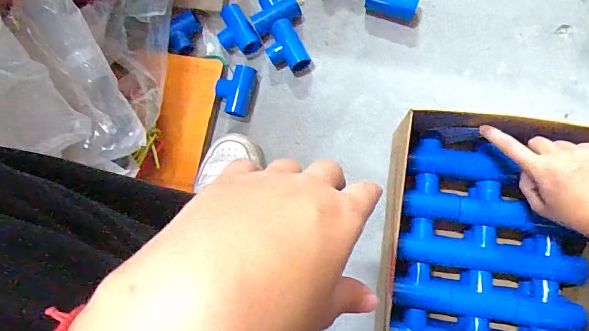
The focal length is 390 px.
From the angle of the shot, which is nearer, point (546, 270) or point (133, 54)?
point (546, 270)

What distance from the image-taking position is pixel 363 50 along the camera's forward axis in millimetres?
540

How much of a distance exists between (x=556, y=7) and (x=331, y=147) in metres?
0.340

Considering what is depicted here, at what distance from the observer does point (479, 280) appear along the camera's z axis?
439 millimetres

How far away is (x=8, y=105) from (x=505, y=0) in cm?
60.7

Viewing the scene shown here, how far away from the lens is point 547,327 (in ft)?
1.372

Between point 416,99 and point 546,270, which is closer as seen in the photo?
point 546,270

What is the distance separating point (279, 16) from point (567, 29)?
0.375 meters

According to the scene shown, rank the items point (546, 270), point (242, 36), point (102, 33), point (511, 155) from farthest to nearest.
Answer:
point (242, 36), point (102, 33), point (546, 270), point (511, 155)

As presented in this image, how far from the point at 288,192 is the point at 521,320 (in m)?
0.402

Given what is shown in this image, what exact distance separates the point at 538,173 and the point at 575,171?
2.8 cm

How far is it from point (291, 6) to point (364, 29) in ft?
0.345

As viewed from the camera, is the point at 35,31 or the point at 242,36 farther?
the point at 242,36

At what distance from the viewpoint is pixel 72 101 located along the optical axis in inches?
17.14

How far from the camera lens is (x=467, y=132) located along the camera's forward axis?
0.437 metres

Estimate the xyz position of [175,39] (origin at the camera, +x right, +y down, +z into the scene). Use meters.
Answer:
(-0.169, -0.179, 0.555)

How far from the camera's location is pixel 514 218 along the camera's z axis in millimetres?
434

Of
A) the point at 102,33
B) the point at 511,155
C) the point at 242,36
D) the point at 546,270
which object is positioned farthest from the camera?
the point at 242,36

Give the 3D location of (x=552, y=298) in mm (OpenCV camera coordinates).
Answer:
(281, 145, 425)

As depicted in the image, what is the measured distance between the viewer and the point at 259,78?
1.826 feet

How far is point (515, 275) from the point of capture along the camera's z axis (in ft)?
1.427

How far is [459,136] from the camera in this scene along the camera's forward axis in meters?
0.440

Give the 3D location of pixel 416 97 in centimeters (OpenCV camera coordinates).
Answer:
(16.3, -9.1, 52.1)
